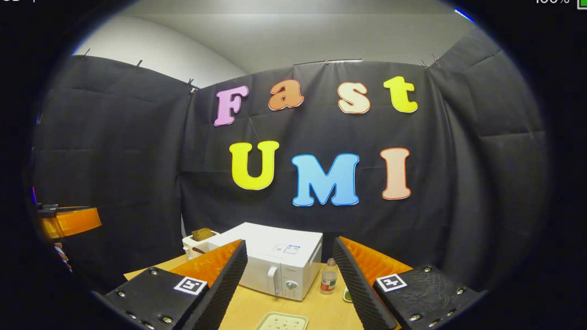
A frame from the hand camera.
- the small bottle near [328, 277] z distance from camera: 0.483 m
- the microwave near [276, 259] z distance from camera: 0.468 m
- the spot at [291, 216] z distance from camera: 0.937 m
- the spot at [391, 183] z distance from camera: 0.791 m
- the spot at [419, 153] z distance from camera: 0.752 m
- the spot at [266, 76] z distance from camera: 1.115 m
